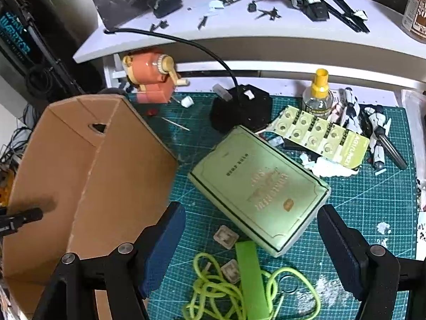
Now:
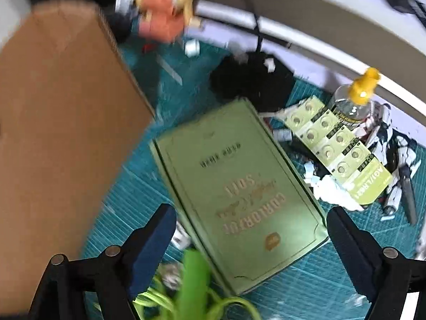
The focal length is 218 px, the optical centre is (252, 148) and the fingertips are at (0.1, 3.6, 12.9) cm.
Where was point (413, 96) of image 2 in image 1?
[368, 72]
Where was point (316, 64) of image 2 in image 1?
[285, 79]
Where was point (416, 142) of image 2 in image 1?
[383, 106]
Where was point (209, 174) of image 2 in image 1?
[234, 178]
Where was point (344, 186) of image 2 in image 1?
[334, 160]
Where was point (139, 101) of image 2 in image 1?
[167, 153]
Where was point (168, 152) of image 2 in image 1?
[203, 175]
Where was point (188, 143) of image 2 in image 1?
[214, 164]
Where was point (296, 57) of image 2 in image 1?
[267, 80]
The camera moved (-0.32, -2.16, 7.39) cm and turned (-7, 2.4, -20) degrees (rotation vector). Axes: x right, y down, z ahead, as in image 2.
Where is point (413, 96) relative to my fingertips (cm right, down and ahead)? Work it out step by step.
Match in image 1: (368, 72)
Lens distortion: too large to triangulate
Estimated depth ≈ 23.3 cm
Right of the camera ≈ 22.2 cm
Down from the camera ≈ -7.1 cm
Offset = (right, down, depth) − fingertips = (22.2, -7.1, 23.3) − (0.1, 3.6, 12.9) = (22.1, -10.7, 10.4) cm
Would closing now pinch that exact spot? no
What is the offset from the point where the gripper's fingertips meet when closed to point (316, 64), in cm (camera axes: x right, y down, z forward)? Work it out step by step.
Match in image 1: (285, 79)
Lens distortion: too large to triangulate
Estimated depth ≈ 27.8 cm
Right of the camera ≈ 9.0 cm
Down from the camera ≈ -11.6 cm
Offset = (right, down, depth) − fingertips = (9.0, -11.6, 27.8) − (0.1, 3.6, 12.9) = (8.9, -15.2, 14.9) cm
Would closing now pinch that exact spot? no
